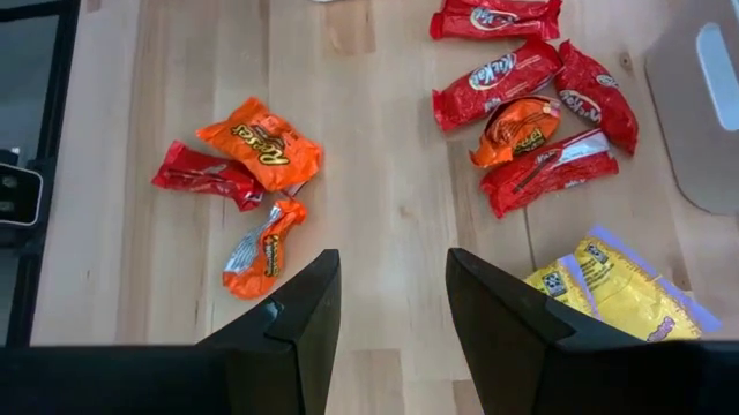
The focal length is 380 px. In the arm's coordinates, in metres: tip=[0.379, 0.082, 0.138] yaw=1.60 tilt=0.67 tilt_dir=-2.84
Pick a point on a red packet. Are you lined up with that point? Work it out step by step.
Red packet: pixel (196, 172)
Where the gripper would land if lowered straight down: (430, 294)
Error right in the image ≈ -0.160 m
Error up in the image ≈ 0.086 m
Image right, in the arm's axes = (cos(yaw), sin(yaw)) = (cos(1.60), sin(1.60)) = (-0.029, 1.000)
Image up, in the arm's axes = (-sin(yaw), cos(yaw)) = (-1.000, -0.029)
Move = error right × image right + error up × image up = -0.160 × (-0.029, 1.000) + 0.086 × (-1.000, -0.029) = (-0.081, -0.162) m
Goal = tip + move = (0.379, 0.082) + (-0.081, -0.162) = (0.298, -0.080) m
Length of the move = √((-0.081)² + (-0.162)²) = 0.181 m
Lined up (within 0.02 m)? 0.181 ≥ 0.02, so no
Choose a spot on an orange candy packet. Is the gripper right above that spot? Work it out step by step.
Orange candy packet: pixel (255, 263)
Where the gripper would land if lowered straight down: (430, 294)
Error right in the image ≈ -0.112 m
Error up in the image ≈ 0.020 m
Image right, in the arm's axes = (cos(yaw), sin(yaw)) = (cos(1.60), sin(1.60)) = (-0.029, 1.000)
Image up, in the arm's axes = (-sin(yaw), cos(yaw)) = (-1.000, -0.029)
Move = error right × image right + error up × image up = -0.112 × (-0.029, 1.000) + 0.020 × (-1.000, -0.029) = (-0.017, -0.113) m
Goal = tip + move = (0.379, 0.082) + (-0.017, -0.113) = (0.362, -0.031) m
Length of the move = √((-0.017)² + (-0.113)²) = 0.114 m
Lined up (within 0.02 m)? 0.114 ≥ 0.02, so no
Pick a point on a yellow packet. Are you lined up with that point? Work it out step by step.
Yellow packet: pixel (644, 307)
Where the gripper would land if lowered straight down: (430, 294)
Error right in the image ≈ 0.117 m
Error up in the image ≈ -0.008 m
Image right, in the arm's axes = (cos(yaw), sin(yaw)) = (cos(1.60), sin(1.60)) = (-0.029, 1.000)
Image up, in the arm's axes = (-sin(yaw), cos(yaw)) = (-1.000, -0.029)
Move = error right × image right + error up × image up = 0.117 × (-0.029, 1.000) + (-0.008) × (-1.000, -0.029) = (0.005, 0.117) m
Goal = tip + move = (0.379, 0.082) + (0.005, 0.117) = (0.384, 0.199) m
Length of the move = √(0.005² + 0.117²) = 0.117 m
Lined up (within 0.02 m)? 0.117 ≥ 0.02, so no
